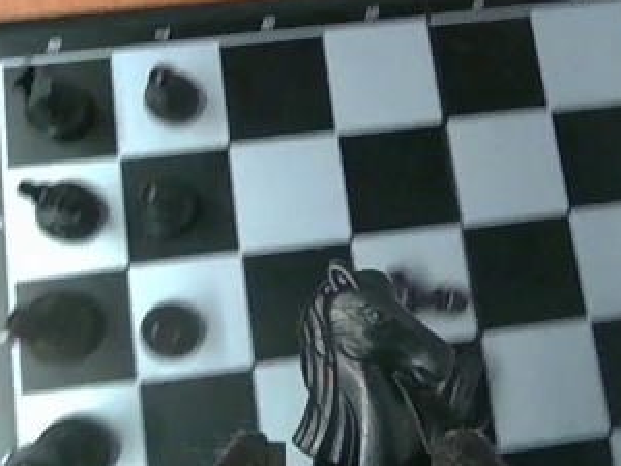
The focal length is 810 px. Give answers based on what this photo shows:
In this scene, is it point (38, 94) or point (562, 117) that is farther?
point (562, 117)

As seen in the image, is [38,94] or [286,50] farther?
[286,50]

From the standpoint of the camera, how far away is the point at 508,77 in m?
0.240

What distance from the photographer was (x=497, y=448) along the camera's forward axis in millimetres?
224

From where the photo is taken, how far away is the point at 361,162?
0.235 m

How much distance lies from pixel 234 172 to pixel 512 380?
0.098 meters

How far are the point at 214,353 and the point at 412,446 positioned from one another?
0.470 ft

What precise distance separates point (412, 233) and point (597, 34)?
8.5 cm

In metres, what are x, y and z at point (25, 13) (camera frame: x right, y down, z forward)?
(-0.090, -0.070, 0.256)

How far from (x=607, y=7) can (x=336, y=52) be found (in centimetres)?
8.6

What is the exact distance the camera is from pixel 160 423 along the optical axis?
0.224 meters

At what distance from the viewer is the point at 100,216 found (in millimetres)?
231

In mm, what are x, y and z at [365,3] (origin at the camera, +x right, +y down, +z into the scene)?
(17, -70, 243)

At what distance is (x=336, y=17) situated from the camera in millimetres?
242

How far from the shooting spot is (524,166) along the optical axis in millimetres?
236

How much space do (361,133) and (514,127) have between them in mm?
46

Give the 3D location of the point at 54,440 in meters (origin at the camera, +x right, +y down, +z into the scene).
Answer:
(-0.059, 0.048, 0.194)

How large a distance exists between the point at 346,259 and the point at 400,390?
14.1 centimetres

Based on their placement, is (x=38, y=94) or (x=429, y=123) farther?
(x=429, y=123)

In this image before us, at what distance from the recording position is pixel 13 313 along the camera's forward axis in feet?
0.643

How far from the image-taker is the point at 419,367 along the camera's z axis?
9.1cm
